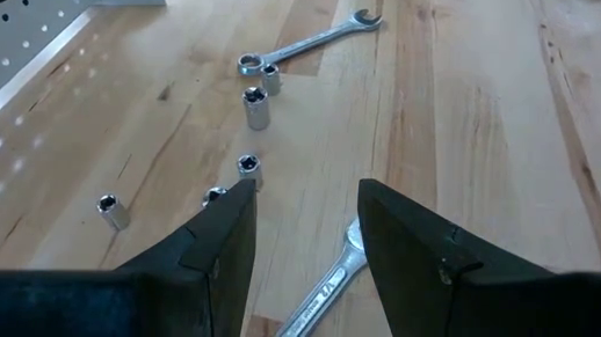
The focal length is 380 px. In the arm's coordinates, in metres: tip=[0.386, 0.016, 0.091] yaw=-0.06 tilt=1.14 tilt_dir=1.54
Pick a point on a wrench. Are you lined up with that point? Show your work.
Wrench: pixel (325, 281)
Spot straight below the gripper: (317, 313)
Offset right in the image ≈ 0.005 m
Offset up in the image ≈ 0.014 m
Image right, in the arm's axes = (cos(yaw), sin(yaw)) = (cos(-0.06), sin(-0.06)) = (0.998, -0.060)
Image up, in the arm's axes = (-sin(yaw), cos(yaw)) = (0.060, 0.998)
Move = offset right × image right + offset up × image up = 0.005 × (0.998, -0.060) + 0.014 × (0.060, 0.998) = (0.006, 0.014) m
Target = tip + move = (0.386, 0.016) + (0.006, 0.014) = (0.392, 0.030) m
Distance to move = √(0.006² + 0.014²) = 0.015 m
Lined up (within 0.02 m)? 0.015 < 0.02, so yes
